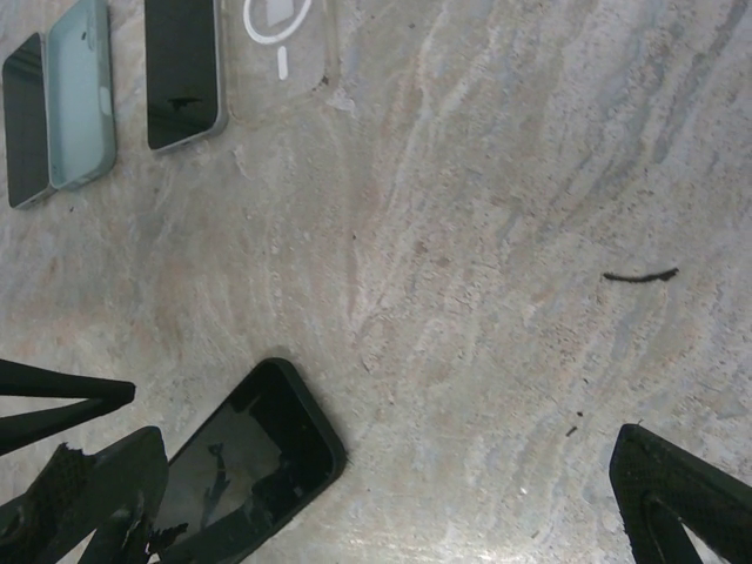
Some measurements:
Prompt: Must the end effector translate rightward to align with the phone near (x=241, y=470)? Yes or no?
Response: No

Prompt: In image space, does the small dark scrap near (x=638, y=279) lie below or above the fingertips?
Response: Above

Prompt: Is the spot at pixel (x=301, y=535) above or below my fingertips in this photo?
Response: Below

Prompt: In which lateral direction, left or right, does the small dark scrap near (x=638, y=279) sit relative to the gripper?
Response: Right

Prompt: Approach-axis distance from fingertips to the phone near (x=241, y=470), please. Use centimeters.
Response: 11.0 cm

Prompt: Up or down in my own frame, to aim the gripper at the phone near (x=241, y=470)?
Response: Down

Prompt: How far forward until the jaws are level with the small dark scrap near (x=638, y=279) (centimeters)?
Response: 9.2 cm

